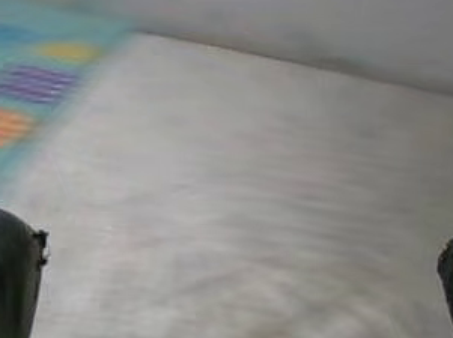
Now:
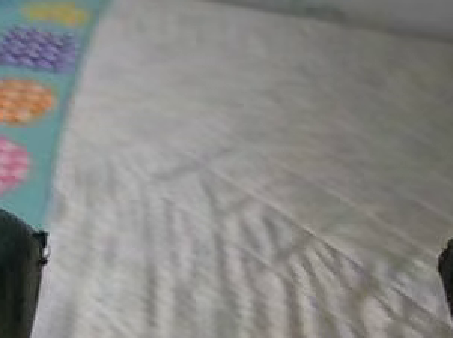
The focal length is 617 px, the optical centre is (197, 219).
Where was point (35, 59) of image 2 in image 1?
[30, 92]
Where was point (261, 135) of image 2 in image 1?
[224, 175]
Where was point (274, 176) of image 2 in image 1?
[222, 214]
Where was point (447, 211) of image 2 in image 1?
[400, 263]
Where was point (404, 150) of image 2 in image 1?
[375, 200]
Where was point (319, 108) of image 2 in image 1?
[298, 154]
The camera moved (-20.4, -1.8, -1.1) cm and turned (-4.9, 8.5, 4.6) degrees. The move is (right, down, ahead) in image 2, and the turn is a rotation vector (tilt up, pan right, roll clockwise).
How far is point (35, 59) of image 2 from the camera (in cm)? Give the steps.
Match in image 1: (30, 92)
Lens distortion: small
Without the rotation = (30, 92) rotated by (4.9, -8.5, -4.6) degrees = (-91, 46)
Parallax in x = -91 − 35 = -126 px
Pixels from centre = -91 − 197 = -288 px
Depth = (focal length × move right − pixels from centre × move ahead) ÷ parallax = (617 × (-20.4) − (-288) × (-1.1)) ÷ (-126) = (-12586.8 − 316.8) ÷ (-126) = -12903.6 ÷ (-126) = 102.4 cm
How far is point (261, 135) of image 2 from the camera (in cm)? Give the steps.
Match in image 1: (224, 175)
Lens distortion: small
Without the rotation = (224, 175) rotated by (4.9, -8.5, -4.6) degrees = (126, 123)
Parallax in x = 126 − 261 = -135 px
Pixels from centre = 126 − 197 = -71 px
Depth = (focal length × move right − pixels from centre × move ahead) ÷ parallax = (617 × (-20.4) − (-71) × (-1.1)) ÷ (-135) = (-12586.8 − 78.1) ÷ (-135) = -12664.9 ÷ (-135) = 93.8 cm
